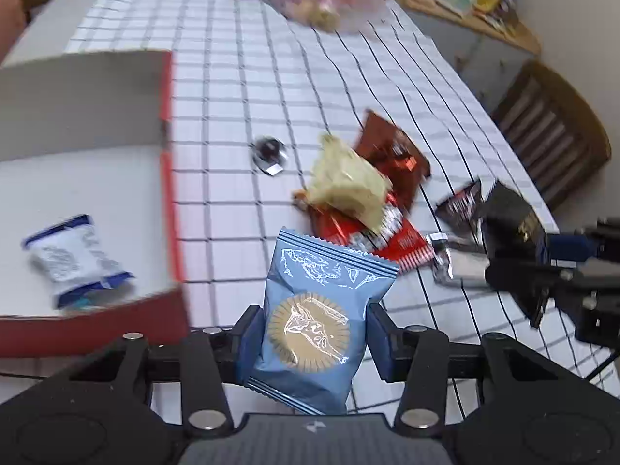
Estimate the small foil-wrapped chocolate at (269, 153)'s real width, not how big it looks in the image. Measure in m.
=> The small foil-wrapped chocolate at (269, 153): about 0.034 metres.
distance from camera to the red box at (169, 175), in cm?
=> 18.9 centimetres.
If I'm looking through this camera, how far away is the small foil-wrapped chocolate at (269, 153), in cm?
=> Looks like 35.6 centimetres.
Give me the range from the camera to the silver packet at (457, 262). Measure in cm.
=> The camera is 32.3 centimetres from the silver packet at (457, 262).
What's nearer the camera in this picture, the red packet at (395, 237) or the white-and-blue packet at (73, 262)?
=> The white-and-blue packet sits closer.
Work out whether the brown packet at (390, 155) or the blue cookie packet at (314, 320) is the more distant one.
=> The brown packet lies farther out.
